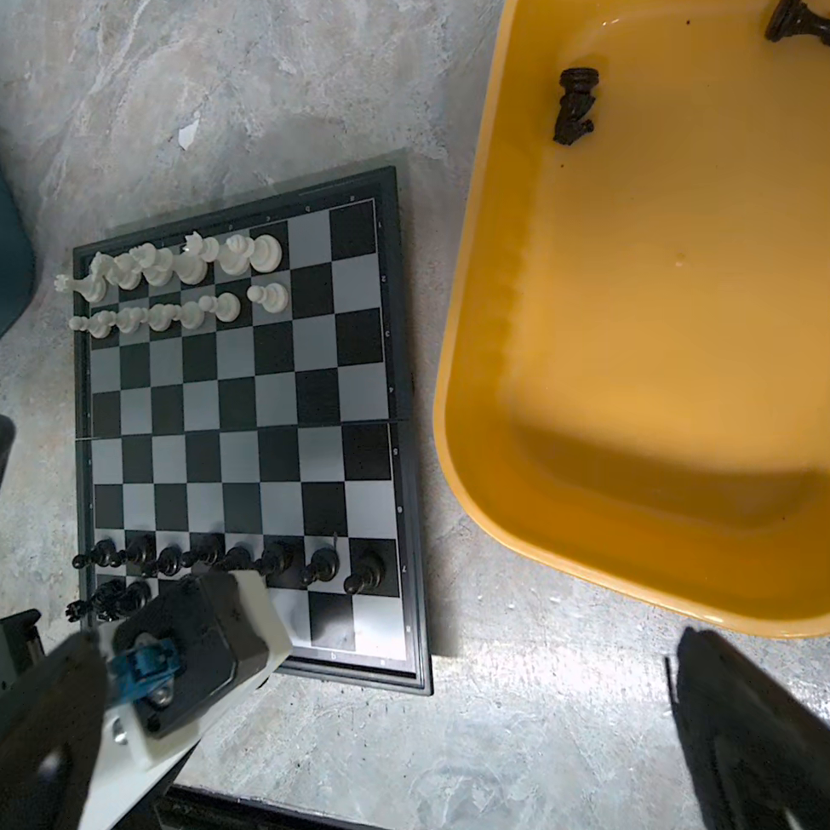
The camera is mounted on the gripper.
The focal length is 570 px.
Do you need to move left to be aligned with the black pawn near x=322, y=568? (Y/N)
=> Y
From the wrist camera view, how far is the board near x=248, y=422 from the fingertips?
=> 0.250 m
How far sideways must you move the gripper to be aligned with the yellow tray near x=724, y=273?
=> right by 0.149 m
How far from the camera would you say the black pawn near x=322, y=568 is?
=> 0.295 m
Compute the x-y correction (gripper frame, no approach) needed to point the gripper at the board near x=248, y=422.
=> left by 0.078 m, down by 0.104 m
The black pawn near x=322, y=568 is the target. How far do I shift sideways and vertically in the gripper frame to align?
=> left by 0.031 m, down by 0.145 m
